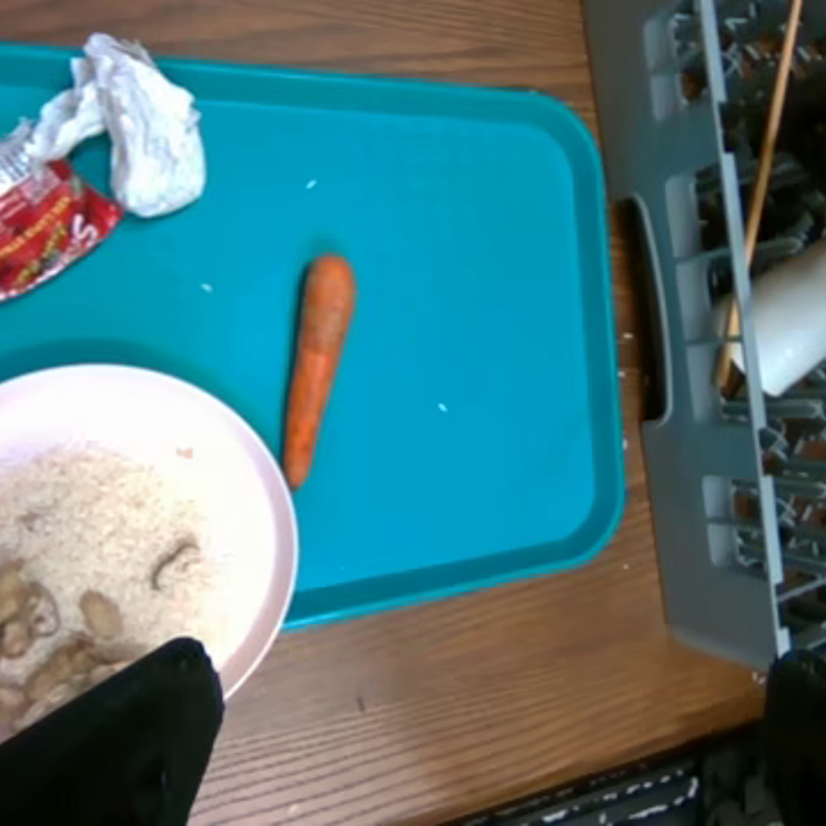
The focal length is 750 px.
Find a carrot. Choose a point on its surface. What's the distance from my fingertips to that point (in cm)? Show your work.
Where the fingertips would meet: pixel (485, 679), depth ≈ 9.5 cm
Carrot: pixel (324, 313), depth ≈ 40.1 cm
Forward = object depth - fingertip depth = 40.1 - 9.5 = 30.6 cm
Right of the fingertips ≈ -9.0 cm
Down from the fingertips ≈ -8.9 cm
Distance = sqrt(forward^2 + right^2 + down^2) = sqrt(30.6^2 + (-9.0)^2 + (-8.9)^2) = 33.1 cm
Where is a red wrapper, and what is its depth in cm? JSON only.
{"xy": [10, 216], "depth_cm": 34.1}
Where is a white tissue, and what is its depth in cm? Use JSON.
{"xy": [120, 99], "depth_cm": 33.1}
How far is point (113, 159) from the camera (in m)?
0.355
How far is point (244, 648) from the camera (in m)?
0.384
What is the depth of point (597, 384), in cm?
50.1
